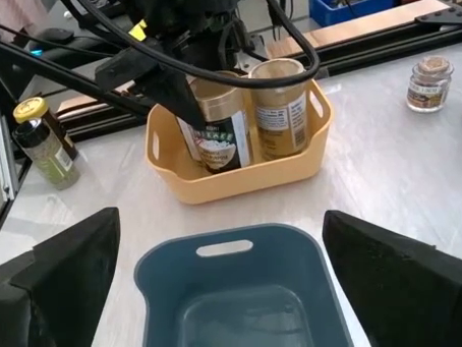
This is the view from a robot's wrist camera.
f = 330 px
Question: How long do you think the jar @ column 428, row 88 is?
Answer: It's about 67 millimeters long.

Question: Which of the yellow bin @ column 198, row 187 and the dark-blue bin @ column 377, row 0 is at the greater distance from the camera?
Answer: The dark-blue bin is the more distant one.

